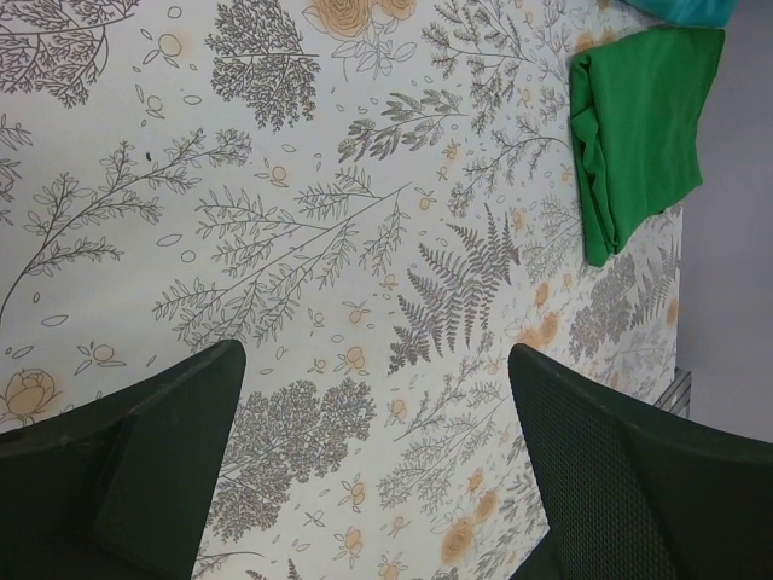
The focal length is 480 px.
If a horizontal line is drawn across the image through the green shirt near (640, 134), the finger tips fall below it.
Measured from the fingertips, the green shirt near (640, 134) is 43.6 cm away.
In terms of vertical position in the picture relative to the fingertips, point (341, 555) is further down.
